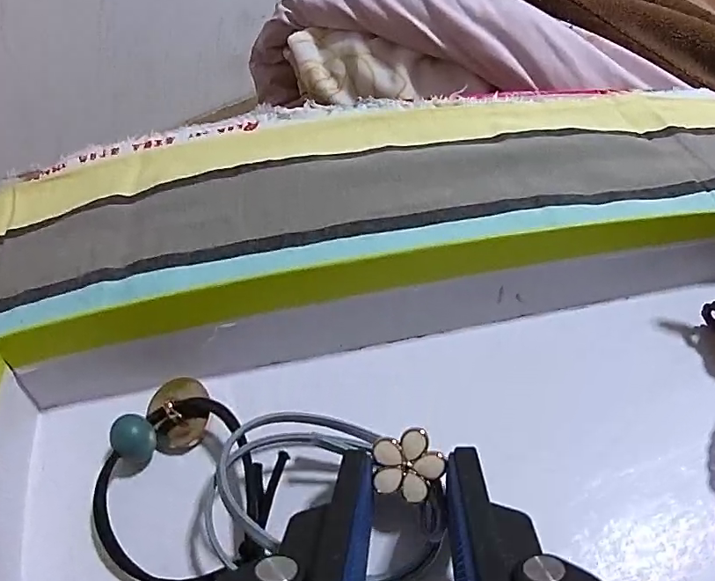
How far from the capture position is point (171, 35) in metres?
1.02

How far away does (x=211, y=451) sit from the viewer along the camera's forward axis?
0.14 metres

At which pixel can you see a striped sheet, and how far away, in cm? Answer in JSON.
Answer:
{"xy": [237, 179], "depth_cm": 22.9}

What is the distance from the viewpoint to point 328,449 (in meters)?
0.13

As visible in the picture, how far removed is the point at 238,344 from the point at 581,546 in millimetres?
107

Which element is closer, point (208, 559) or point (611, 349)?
point (208, 559)

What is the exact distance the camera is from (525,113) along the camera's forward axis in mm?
263

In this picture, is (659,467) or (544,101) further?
(544,101)

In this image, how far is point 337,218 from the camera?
0.21 metres

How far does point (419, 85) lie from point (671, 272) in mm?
356

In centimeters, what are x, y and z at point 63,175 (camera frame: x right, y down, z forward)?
(-15.3, -6.1, 24.7)

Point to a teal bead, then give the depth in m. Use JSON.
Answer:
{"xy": [133, 436], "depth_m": 0.131}

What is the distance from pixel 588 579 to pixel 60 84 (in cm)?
114.9

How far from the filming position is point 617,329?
6.38 inches

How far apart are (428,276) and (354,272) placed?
0.02m

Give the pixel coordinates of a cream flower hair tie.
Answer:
[404, 467]

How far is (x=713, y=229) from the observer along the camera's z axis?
160mm

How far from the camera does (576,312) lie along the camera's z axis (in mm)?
168

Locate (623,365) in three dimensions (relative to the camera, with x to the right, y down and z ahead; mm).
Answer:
(82, 23, 152)

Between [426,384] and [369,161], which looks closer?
[426,384]
